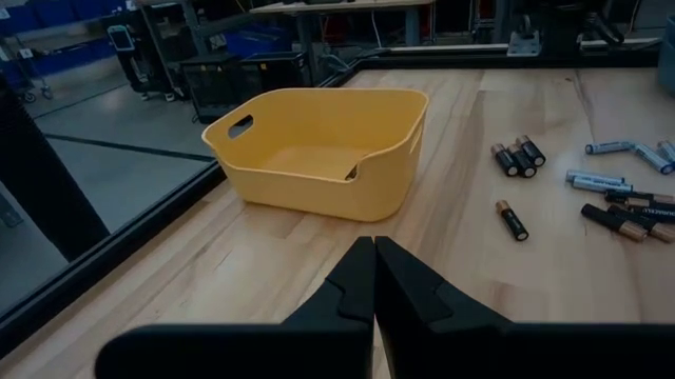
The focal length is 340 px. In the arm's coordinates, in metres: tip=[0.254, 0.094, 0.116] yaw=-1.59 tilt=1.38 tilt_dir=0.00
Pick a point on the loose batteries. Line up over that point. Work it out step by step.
Loose batteries: at (519, 158)
Going straight down, the gripper lands: below the picture
Offset right in the picture ≈ 0.161 m
Offset up in the picture ≈ 0.228 m
Picture right, in the arm's axes = (cos(yaw), sin(yaw)) = (cos(-1.59), sin(-1.59)) = (-0.019, -1.000)
Picture up, in the arm's axes = (-sin(yaw), cos(yaw)) = (1.000, -0.019)
Move = offset right · picture right + offset up · picture up = 0.161 · (-0.019, -1.000) + 0.228 · (1.000, -0.019) = (0.225, -0.165) m
New position = tip + move = (0.254, 0.094) + (0.225, -0.165) = (0.479, -0.071) m
Distance to move = √(0.225² + (-0.165)²) = 0.279 m
Lined up before moving (within 0.02 m)? 0.279 ≥ 0.02, so no
